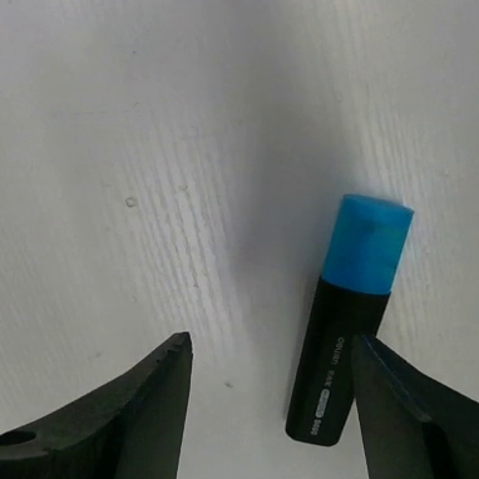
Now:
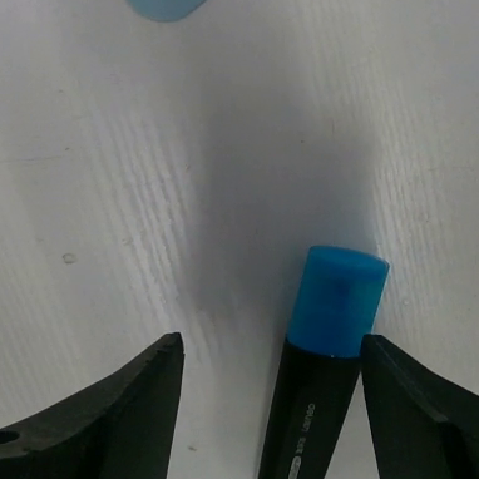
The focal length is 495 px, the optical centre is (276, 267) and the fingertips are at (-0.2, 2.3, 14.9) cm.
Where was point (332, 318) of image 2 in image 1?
[362, 259]
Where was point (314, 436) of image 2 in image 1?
[341, 371]
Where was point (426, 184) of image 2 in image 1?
[447, 143]
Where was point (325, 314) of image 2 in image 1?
[356, 255]
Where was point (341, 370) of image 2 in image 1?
[370, 305]
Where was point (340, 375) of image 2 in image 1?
[369, 310]
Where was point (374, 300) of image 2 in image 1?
[399, 245]
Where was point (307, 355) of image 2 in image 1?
[339, 291]
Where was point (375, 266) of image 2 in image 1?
[401, 214]
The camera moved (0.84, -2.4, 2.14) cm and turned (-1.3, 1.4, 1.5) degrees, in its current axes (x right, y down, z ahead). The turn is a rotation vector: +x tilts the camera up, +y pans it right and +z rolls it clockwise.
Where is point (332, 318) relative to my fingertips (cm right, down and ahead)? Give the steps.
Match in image 1: (362, 259)
Lens distortion: small
Corrected for the turn = (362, 259) rotated by (1.3, -1.4, -1.5) degrees = (349, 246)
Parallax in y = 246 - 318 = -72 px
Pixels from centre = 246 - 267 = -21 px
Depth = (focal length × move down - pixels from centre × move ahead) / parallax = (495 × (-2.4) - (-21) × 2.14) / (-72) = (-1188 - (-44.94)) / (-72) = -1143.06 / (-72) = 15.9 cm
Right of the camera = (x - centre x) × depth / focal length = (332 - 276) × 15.9 / 495 = 1.8 cm
Down from the camera = (y - centre y) × depth / focal length = (318 - 267) × 15.9 / 495 = 1.6 cm
From the fingertips = (right, down, depth) - fingertips = (1.8, 1.6, 15.9) - (-0.2, 2.3, 14.9) = (2.0, -0.7, 1.0) cm
Would the fingertips close on that exact spot? maybe
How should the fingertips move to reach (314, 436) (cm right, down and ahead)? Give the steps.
Match in image 1: (341, 371)
Lens distortion: small
Corrected for the turn = (341, 371) rotated by (1.3, -1.4, -1.5) degrees = (331, 357)
Parallax in y = 357 - 436 = -79 px
Pixels from centre = 357 - 267 = 90 px
Depth = (focal length × move down - pixels from centre × move ahead) / parallax = (495 × (-2.4) - 90 × 2.14) / (-79) = (-1188 - 192.6) / (-79) = -1380.6 / (-79) = 17.5 cm
Right of the camera = (x - centre x) × depth / focal length = (314 - 276) × 17.5 / 495 = 1.3 cm
Down from the camera = (y - centre y) × depth / focal length = (436 - 267) × 17.5 / 495 = 6.0 cm
From the fingertips = (right, down, depth) - fingertips = (1.3, 6.0, 17.5) - (-0.2, 2.3, 14.9) = (1.5, 3.7, 2.6) cm
Would the fingertips close on that exact spot? no
